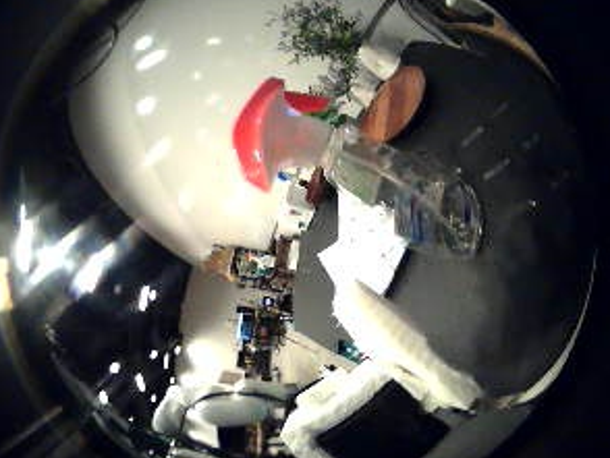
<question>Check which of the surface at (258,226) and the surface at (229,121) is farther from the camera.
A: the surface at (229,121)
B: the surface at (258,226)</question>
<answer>B</answer>
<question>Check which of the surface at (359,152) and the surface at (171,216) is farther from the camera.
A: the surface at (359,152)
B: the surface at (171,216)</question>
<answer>B</answer>
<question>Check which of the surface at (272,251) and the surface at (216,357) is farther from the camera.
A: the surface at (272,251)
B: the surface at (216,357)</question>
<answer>B</answer>
